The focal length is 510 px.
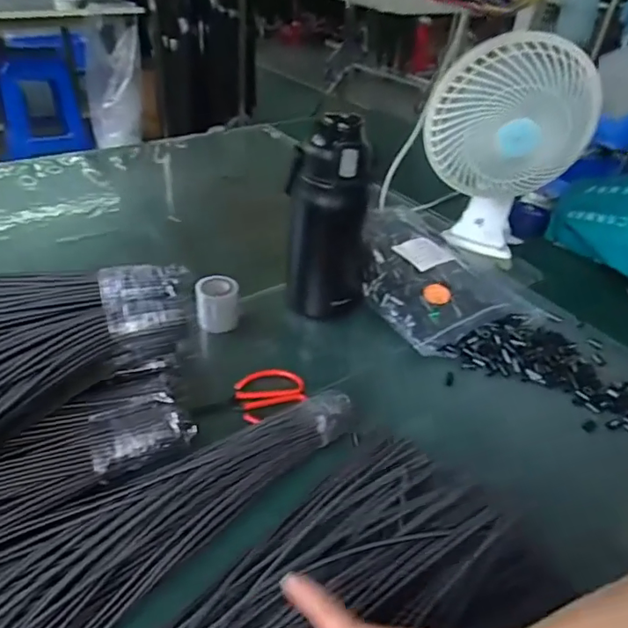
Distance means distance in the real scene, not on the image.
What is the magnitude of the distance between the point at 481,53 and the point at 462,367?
0.385 metres

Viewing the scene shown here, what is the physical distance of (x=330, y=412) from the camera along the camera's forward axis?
1.524 feet

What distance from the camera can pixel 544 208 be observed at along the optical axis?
918mm

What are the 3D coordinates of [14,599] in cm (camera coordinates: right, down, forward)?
(-19.3, 18.4, 32.8)

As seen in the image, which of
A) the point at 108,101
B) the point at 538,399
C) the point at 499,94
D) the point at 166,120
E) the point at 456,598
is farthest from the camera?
the point at 108,101

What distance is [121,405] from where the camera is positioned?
452mm

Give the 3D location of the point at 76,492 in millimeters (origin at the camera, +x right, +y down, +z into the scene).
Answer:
(-188, 141, 402)

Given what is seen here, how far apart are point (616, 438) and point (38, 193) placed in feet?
3.015

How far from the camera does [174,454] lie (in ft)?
1.462

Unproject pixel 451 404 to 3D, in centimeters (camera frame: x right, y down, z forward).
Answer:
(15.0, 9.8, 55.5)

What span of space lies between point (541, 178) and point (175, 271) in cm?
51.2

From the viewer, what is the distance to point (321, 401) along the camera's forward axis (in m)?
0.471

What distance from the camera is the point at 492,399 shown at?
561 mm

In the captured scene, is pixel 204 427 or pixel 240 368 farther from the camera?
pixel 240 368

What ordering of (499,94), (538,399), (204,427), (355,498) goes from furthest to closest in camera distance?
(499,94) → (538,399) → (204,427) → (355,498)

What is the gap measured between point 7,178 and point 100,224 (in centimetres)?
25.2

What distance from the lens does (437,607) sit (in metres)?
0.339

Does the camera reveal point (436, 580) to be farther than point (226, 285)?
No

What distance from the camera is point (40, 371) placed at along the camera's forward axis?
1.324ft

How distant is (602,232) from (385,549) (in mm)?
583

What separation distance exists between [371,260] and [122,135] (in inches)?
89.90

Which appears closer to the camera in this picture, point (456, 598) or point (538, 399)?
point (456, 598)

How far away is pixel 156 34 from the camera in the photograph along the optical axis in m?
2.024
